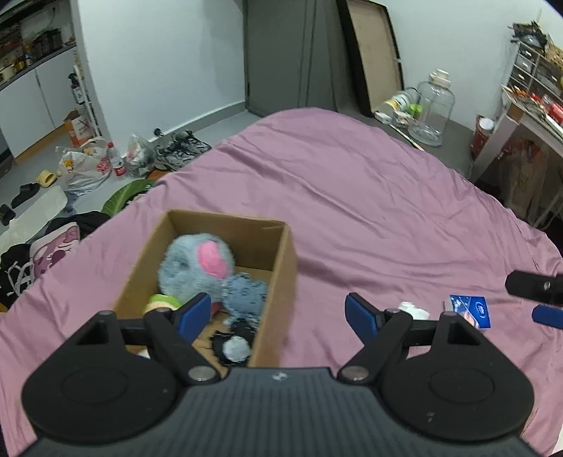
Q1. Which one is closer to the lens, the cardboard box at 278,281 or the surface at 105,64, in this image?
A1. cardboard box at 278,281

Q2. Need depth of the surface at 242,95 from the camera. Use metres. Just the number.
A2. 1.516

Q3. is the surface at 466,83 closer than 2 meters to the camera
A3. yes

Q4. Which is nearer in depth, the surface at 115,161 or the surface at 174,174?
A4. surface at 174,174

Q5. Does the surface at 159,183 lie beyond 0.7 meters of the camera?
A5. no

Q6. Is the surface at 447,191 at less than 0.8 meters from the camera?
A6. yes

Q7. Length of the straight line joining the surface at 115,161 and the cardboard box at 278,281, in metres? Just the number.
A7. 1.202

